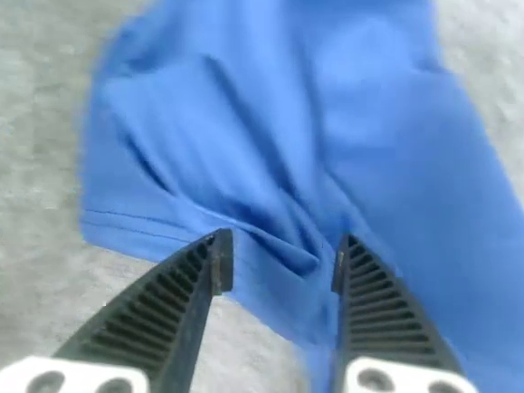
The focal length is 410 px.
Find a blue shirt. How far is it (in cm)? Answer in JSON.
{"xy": [277, 120], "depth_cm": 16.3}
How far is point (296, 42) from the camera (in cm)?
16.6
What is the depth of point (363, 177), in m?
0.180
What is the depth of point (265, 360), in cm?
20.4
